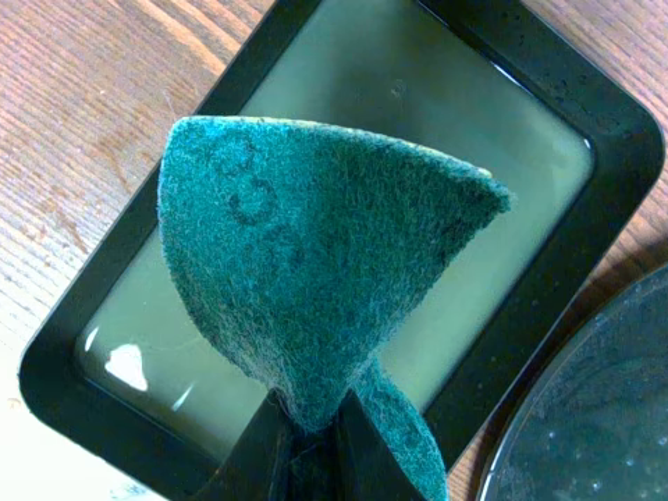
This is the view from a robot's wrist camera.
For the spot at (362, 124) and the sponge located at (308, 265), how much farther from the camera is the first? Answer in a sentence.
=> The extra depth of the spot at (362, 124) over the sponge located at (308, 265) is 16.0 cm.
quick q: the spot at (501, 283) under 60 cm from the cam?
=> Yep.
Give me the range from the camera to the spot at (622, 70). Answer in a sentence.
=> In camera coordinates, the spot at (622, 70) has a depth of 25.5 cm.
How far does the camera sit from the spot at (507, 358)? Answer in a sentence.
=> Relative to the camera, the spot at (507, 358) sits at a depth of 23.1 cm.
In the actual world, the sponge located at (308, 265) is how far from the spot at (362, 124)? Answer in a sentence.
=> Going straight from the sponge located at (308, 265) to the spot at (362, 124) covers 17.4 cm.
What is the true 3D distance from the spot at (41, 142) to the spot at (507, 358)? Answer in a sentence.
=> Measured point to point, the spot at (41, 142) and the spot at (507, 358) are 25.5 cm apart.
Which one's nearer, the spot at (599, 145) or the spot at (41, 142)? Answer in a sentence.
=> Of the spot at (599, 145) and the spot at (41, 142), nearest the camera position is the spot at (41, 142).
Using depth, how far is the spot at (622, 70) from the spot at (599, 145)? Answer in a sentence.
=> The estimated distance from the spot at (599, 145) to the spot at (622, 70) is 4.8 cm.
